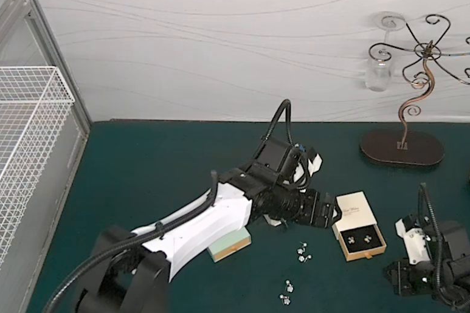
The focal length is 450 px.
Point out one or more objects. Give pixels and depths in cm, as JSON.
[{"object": "black metal jewelry stand", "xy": [402, 146], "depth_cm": 117.2}, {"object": "clear glass on stand", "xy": [377, 73], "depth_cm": 106.3}]
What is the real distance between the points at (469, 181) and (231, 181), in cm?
69.1
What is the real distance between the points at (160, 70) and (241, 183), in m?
0.619
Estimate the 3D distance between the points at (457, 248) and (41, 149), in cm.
69.0
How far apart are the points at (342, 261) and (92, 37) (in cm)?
77.3
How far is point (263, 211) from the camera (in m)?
0.679
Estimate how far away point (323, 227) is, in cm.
78.8
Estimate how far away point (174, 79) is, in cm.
117.7
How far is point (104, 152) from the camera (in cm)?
117.4
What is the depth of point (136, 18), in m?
1.043
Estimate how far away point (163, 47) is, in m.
1.078
